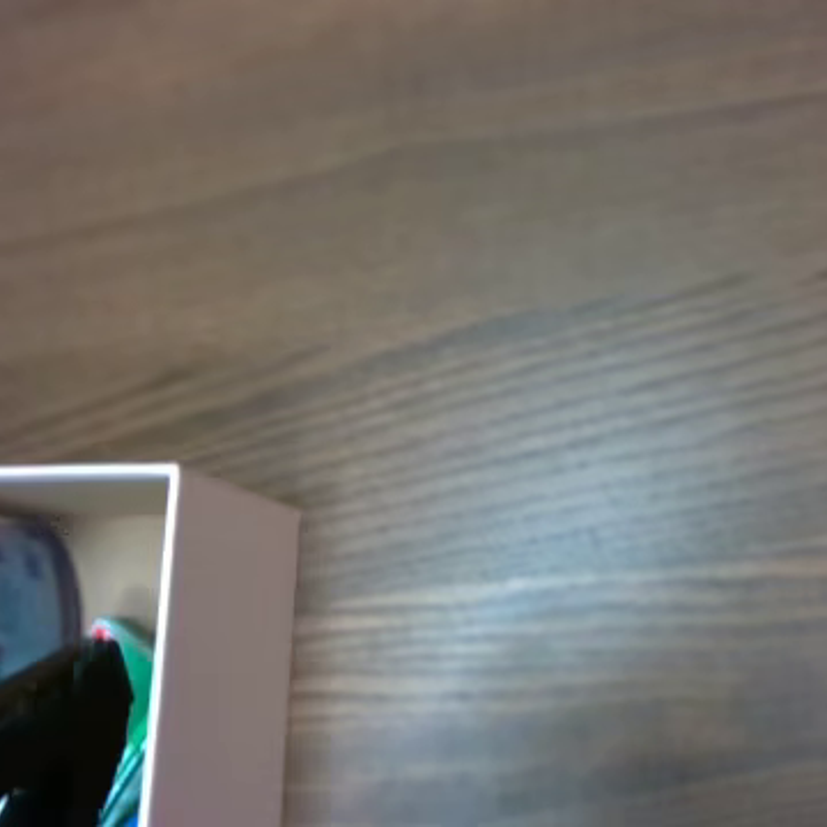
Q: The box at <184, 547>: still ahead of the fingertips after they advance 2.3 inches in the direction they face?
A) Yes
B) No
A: A
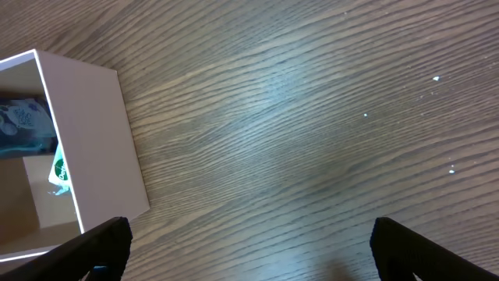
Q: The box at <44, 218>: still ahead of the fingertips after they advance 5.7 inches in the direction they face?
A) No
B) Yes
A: B
